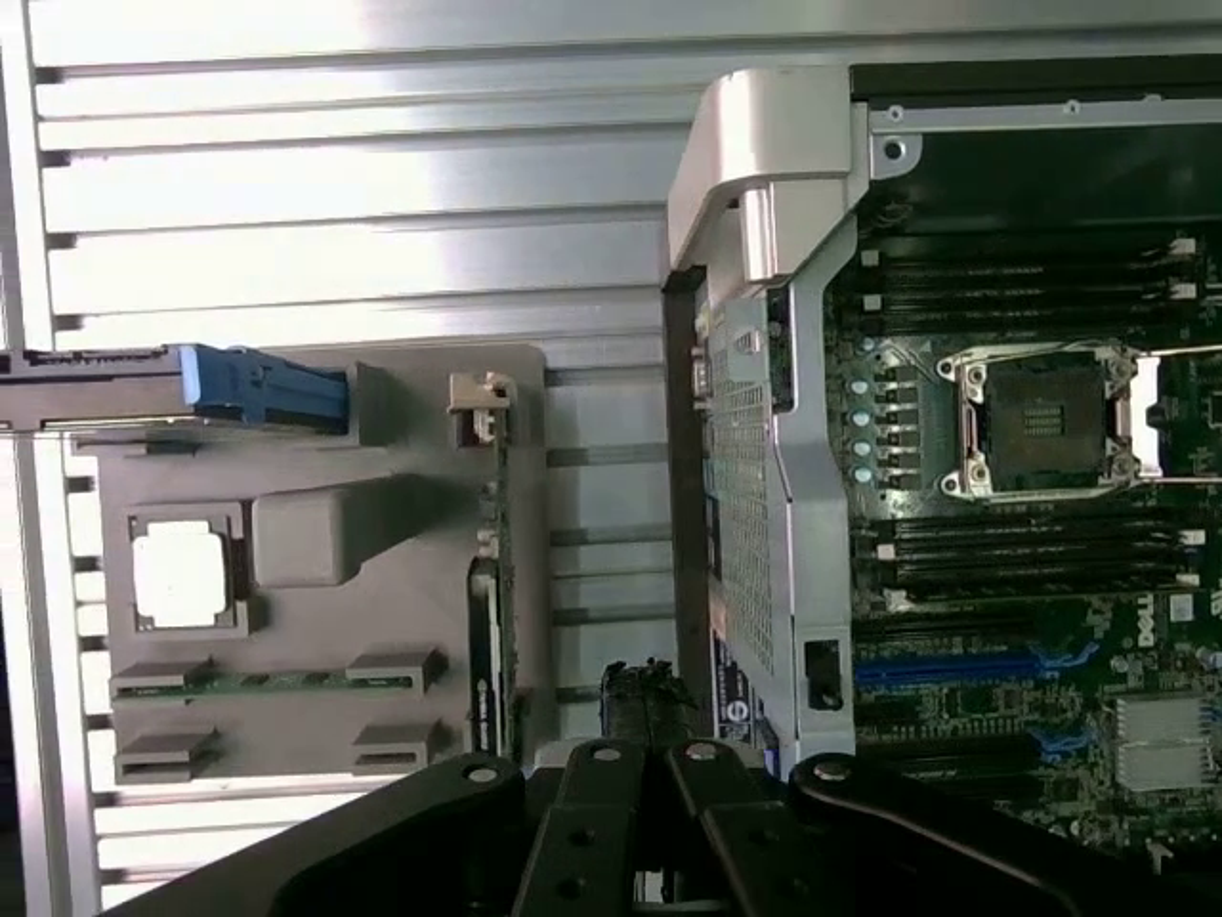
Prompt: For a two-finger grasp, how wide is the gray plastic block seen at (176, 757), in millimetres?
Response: 22 millimetres.

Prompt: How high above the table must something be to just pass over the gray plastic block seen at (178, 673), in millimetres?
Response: 34 millimetres.

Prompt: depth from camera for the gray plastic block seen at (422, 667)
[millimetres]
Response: 348 millimetres.

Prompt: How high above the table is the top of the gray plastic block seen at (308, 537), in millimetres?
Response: 148 millimetres.

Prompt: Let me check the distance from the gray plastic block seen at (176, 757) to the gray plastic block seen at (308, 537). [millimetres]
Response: 197 millimetres.

